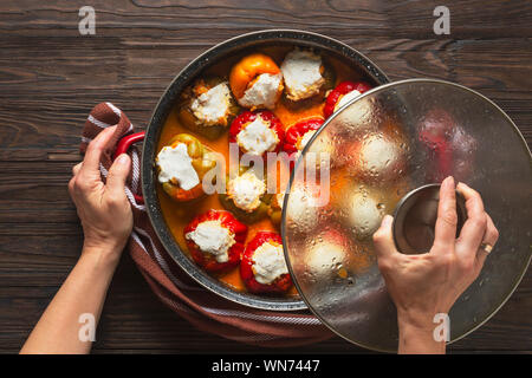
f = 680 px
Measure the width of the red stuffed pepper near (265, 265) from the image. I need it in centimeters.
6.7 cm
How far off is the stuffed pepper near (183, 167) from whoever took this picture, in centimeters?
73.9 cm
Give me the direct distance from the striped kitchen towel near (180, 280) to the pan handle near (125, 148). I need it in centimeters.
15.9 cm
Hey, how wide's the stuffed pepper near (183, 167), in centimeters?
7.2 cm
